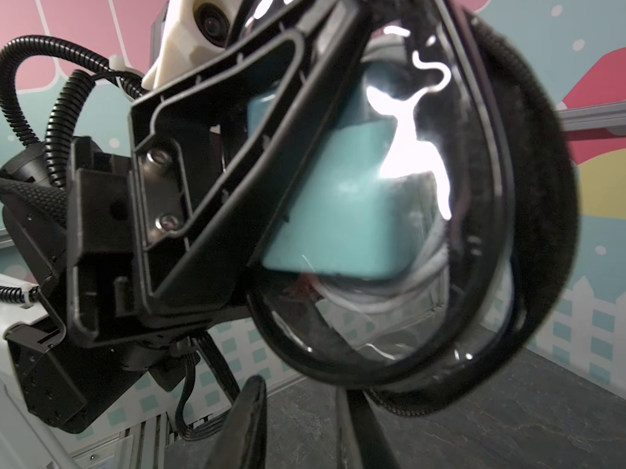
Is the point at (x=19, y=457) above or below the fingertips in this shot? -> Below.
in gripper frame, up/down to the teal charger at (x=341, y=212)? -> 5.8 centimeters up.
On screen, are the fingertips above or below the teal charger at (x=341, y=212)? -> Below.
